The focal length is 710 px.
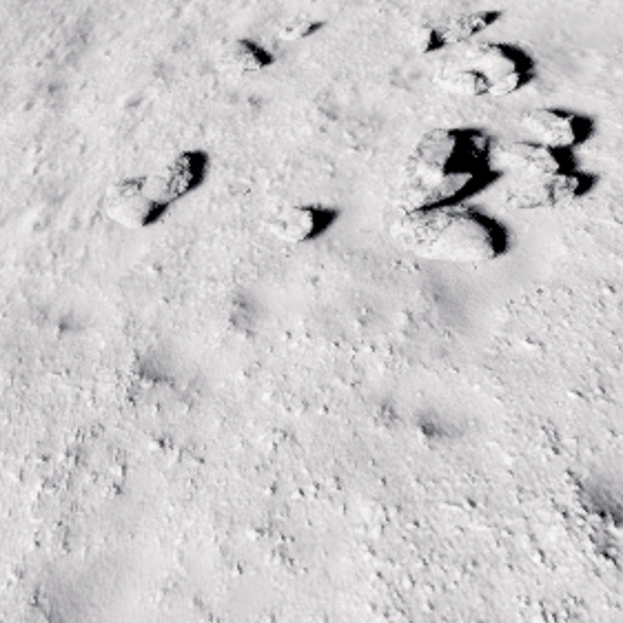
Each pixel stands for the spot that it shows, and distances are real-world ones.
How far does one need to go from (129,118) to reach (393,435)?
6885mm

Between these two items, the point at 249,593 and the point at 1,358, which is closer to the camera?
the point at 249,593

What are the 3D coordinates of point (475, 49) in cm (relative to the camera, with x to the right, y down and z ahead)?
(216, -346, 893)

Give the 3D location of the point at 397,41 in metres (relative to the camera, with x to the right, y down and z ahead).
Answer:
(1.27, -4.00, 9.96)

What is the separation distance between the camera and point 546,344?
6.12 meters

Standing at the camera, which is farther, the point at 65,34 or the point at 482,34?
the point at 65,34

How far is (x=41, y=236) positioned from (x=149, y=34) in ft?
16.7

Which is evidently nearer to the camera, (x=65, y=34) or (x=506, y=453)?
(x=506, y=453)

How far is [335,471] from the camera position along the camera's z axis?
5939mm

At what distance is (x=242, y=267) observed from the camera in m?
7.77

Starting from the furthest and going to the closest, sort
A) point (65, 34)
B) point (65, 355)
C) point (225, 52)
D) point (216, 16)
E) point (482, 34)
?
point (65, 34) > point (216, 16) > point (225, 52) > point (482, 34) > point (65, 355)

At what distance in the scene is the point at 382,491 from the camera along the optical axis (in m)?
5.73

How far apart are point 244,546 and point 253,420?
1093 millimetres

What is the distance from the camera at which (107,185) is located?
9.49 meters

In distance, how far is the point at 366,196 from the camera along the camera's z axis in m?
7.93

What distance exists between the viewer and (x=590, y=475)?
17.6 ft

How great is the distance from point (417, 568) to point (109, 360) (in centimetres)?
375

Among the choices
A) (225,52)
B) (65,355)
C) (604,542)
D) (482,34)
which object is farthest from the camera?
(225,52)

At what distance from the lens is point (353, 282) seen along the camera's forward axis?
7.18 metres

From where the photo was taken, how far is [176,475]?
20.8ft

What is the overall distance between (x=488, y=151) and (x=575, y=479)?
390cm

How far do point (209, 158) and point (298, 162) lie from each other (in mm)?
1348

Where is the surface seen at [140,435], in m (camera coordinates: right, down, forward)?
(-1.56, 1.08, 6.70)
